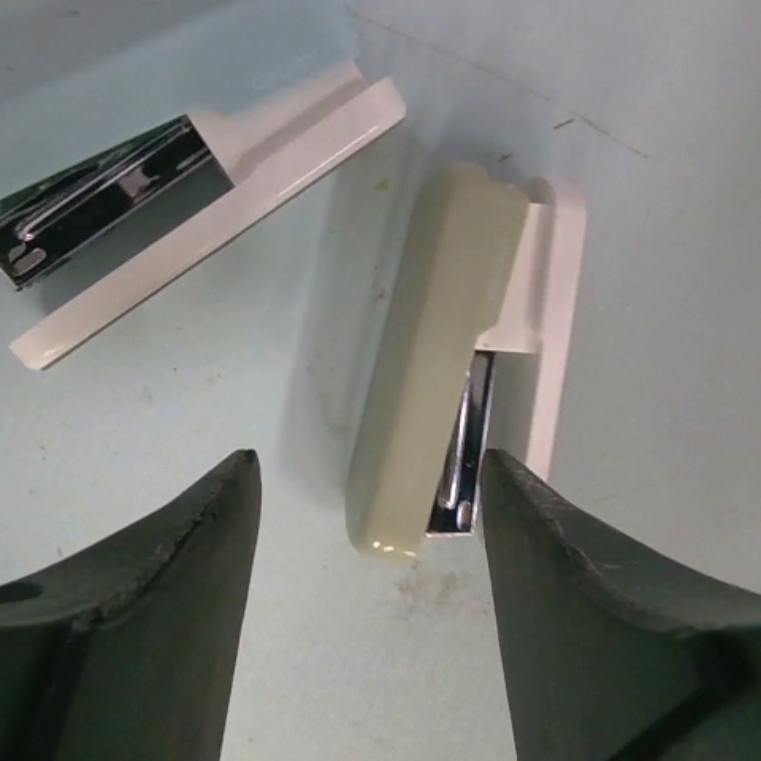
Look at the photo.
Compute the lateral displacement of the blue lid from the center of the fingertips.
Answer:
27 millimeters left
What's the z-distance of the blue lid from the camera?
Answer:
Roughly 143 millimeters
